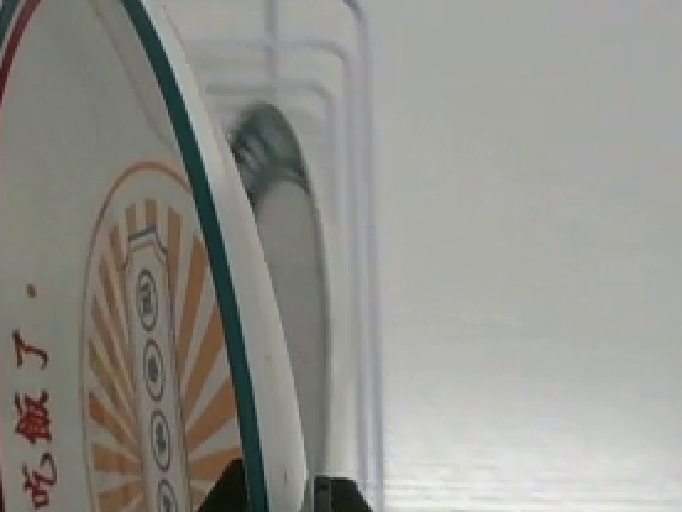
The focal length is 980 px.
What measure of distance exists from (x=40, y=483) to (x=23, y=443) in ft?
0.04

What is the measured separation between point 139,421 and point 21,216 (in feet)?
0.23

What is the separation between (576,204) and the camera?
0.45 metres

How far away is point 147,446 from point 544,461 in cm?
25.9

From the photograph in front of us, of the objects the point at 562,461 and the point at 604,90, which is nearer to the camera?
the point at 562,461

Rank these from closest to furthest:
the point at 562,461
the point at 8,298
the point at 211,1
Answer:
the point at 8,298 < the point at 562,461 < the point at 211,1

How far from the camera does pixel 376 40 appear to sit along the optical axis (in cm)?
46.0

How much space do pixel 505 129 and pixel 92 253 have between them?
0.27 metres

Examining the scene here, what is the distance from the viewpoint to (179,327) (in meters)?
0.19

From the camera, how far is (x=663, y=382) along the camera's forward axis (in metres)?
0.43

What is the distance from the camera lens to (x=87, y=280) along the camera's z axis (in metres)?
0.23

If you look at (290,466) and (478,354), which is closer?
(290,466)

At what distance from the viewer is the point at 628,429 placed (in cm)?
43.0

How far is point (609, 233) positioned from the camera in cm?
44.7

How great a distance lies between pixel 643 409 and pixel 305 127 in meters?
0.20

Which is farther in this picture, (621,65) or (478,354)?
(621,65)

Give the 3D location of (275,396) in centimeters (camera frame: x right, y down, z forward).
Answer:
(-0.8, 1.7, 11.4)

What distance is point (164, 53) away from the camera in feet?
0.43

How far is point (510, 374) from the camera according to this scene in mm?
432

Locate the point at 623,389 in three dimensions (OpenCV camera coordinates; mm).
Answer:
(125, 60, 433)

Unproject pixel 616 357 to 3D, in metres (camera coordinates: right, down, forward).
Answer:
(0.122, 0.046, 0.436)

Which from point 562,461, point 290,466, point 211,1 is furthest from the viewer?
point 211,1

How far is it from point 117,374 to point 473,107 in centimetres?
27.7
